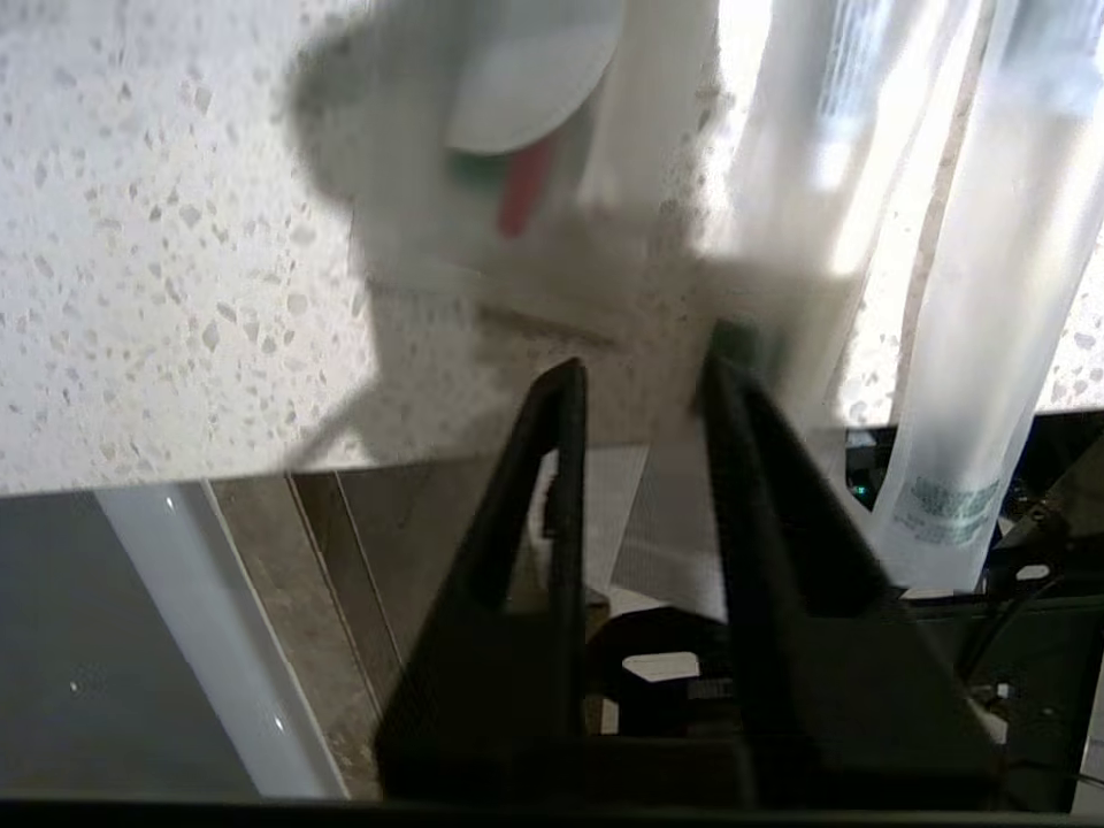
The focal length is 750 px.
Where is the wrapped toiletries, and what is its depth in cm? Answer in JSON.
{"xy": [999, 289], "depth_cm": 17.2}
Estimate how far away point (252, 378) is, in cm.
21.0
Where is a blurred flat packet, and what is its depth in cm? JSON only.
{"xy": [529, 174], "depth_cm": 17.7}
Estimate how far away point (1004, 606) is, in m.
0.312
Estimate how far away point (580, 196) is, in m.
0.179
